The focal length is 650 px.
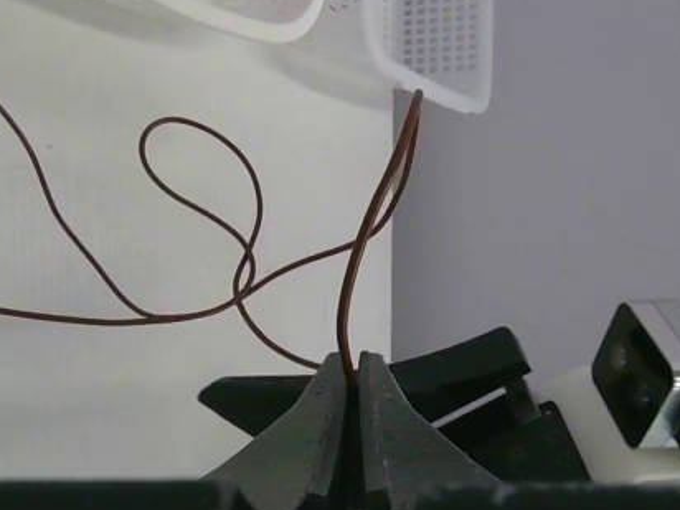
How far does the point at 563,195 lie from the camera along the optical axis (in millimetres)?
701

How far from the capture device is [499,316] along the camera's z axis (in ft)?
2.418

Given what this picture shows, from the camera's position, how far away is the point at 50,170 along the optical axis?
380mm

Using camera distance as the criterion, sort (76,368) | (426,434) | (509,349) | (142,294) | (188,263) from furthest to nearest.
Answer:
1. (188,263)
2. (142,294)
3. (76,368)
4. (509,349)
5. (426,434)

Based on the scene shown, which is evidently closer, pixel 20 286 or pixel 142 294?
pixel 20 286

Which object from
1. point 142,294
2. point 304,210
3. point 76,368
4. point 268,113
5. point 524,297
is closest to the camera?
point 76,368

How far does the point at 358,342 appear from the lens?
0.677 metres

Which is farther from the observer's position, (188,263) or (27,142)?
(188,263)

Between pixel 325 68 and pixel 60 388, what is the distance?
378 millimetres

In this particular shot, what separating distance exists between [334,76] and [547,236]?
289 millimetres

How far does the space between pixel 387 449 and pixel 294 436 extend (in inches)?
0.57

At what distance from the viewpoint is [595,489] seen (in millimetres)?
33

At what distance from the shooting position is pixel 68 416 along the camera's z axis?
0.388m

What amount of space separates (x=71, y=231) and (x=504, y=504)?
0.398 meters

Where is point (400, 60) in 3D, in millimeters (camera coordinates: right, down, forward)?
(67, -213, 723)

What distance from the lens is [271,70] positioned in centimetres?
55.2

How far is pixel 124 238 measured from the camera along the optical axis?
423 mm

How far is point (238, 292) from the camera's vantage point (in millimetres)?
514

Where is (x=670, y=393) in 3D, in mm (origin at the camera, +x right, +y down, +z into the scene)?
(108, 45, 205)

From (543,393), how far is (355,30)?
1.078 feet

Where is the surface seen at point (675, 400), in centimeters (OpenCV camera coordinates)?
(11.1, 4.8, 20.7)

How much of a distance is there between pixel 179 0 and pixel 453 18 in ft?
1.403

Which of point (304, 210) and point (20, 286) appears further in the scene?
point (304, 210)
